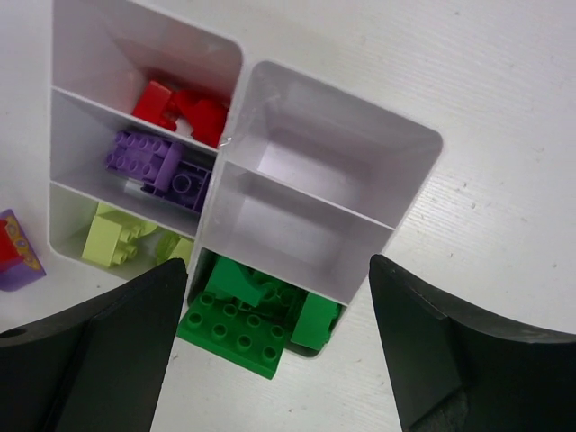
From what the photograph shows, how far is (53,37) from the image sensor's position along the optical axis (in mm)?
167

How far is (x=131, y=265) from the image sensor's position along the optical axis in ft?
0.82

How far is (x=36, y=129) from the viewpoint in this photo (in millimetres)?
292

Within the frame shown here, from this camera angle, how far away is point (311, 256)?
11.53 inches

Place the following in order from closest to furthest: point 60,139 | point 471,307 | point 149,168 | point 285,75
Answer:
point 471,307, point 285,75, point 60,139, point 149,168

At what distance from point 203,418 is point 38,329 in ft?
0.90

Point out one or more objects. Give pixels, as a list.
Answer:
- tray (307, 202)

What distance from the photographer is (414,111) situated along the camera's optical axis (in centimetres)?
28.8

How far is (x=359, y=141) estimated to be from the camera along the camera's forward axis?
0.23 m

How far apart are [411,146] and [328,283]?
0.327 feet

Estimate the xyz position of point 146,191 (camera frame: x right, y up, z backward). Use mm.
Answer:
(-100, 19, -246)

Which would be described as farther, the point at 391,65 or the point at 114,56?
the point at 391,65

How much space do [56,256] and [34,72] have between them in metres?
0.15

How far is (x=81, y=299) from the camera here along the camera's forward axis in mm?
299

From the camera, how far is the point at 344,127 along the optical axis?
20.7 centimetres

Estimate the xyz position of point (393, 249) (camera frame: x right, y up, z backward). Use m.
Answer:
(0.086, -0.026, -0.294)

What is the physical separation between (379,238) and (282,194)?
0.363ft

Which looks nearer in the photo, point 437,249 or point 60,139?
point 60,139
